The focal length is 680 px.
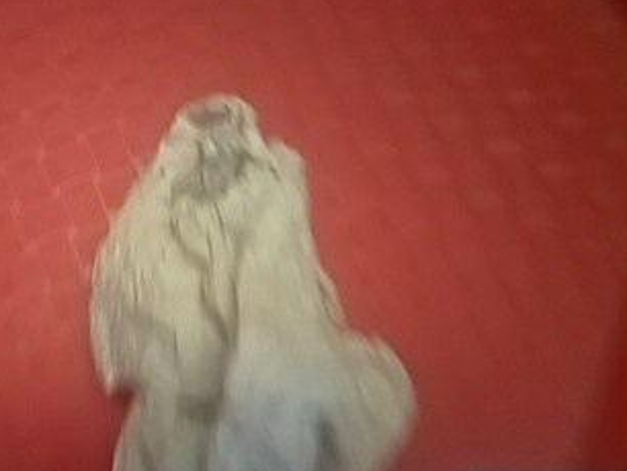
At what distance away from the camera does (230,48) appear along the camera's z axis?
13.3 centimetres

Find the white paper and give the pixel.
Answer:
[218,345]

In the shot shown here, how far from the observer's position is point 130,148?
12.4cm

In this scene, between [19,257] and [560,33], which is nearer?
[19,257]

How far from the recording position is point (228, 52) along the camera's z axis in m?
0.132

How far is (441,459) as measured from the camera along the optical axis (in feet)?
0.423

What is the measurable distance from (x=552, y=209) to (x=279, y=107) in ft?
0.188

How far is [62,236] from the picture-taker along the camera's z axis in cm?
11.8

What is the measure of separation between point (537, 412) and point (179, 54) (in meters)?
0.096

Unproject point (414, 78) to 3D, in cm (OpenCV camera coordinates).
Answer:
(2.0, -3.1, 14.2)

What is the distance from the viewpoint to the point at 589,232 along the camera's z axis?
14.6 centimetres

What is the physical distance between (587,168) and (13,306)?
4.54 inches

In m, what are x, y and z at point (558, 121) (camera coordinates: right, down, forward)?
(0.049, -0.023, 0.148)

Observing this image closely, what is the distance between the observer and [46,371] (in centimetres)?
11.2

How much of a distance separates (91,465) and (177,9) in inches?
3.45

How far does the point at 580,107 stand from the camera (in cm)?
15.0
